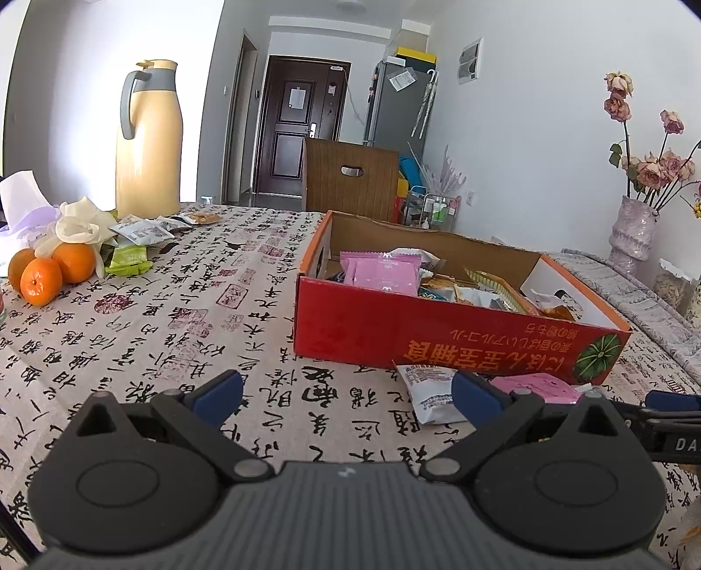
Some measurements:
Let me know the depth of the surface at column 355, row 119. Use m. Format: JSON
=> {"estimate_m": 4.247}
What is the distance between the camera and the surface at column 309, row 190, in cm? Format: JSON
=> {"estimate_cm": 115.2}
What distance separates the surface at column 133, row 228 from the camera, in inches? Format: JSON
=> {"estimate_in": 14.2}
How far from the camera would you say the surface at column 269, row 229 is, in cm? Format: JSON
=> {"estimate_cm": 55.7}
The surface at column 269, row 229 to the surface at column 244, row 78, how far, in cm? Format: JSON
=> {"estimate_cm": 381.9}
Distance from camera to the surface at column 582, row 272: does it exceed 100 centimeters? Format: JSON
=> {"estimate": false}
